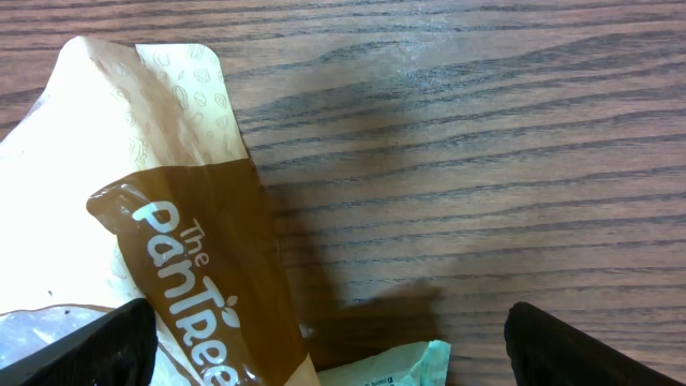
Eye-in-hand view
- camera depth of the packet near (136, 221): 9.0cm
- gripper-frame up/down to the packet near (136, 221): up: 2.7cm
